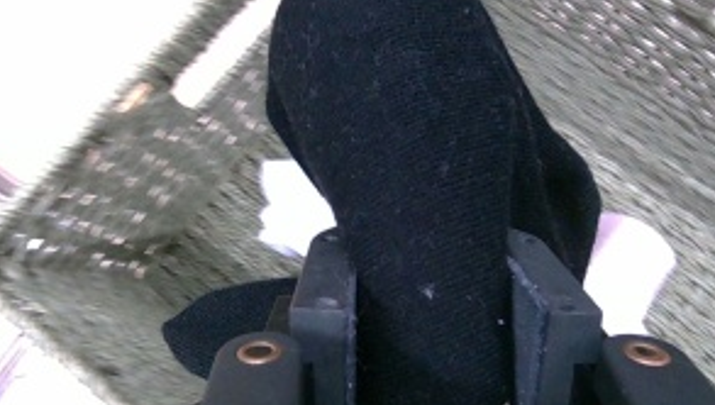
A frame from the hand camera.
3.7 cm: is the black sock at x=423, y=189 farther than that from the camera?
Yep

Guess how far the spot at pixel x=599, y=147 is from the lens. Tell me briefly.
28.7 cm or so.

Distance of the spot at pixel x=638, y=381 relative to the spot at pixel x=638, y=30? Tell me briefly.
That's roughly 24.7 cm.

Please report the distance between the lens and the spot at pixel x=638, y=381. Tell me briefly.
About 6.3 cm from the camera.

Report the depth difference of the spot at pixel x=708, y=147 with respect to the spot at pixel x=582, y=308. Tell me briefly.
21.0 cm, approximately.

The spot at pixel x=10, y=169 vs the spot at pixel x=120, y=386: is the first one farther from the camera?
Yep

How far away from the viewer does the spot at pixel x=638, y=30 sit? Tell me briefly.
It's roughly 26.1 cm from the lens.

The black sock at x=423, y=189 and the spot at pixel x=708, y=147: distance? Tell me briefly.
Somewhere around 27.2 cm.

